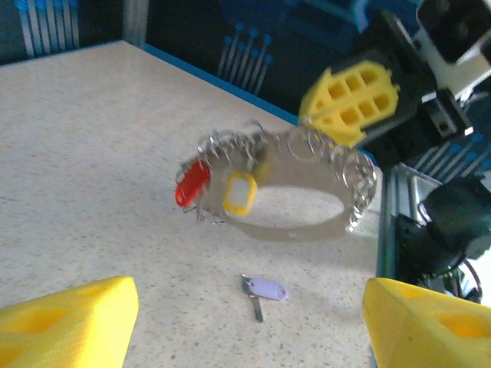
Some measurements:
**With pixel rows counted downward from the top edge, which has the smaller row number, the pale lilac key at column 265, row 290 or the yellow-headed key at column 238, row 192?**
the yellow-headed key

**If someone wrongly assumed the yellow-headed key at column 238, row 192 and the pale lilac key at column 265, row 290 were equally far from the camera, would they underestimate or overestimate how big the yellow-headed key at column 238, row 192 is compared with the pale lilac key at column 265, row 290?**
overestimate

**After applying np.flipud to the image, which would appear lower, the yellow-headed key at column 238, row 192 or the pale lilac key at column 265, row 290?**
the yellow-headed key

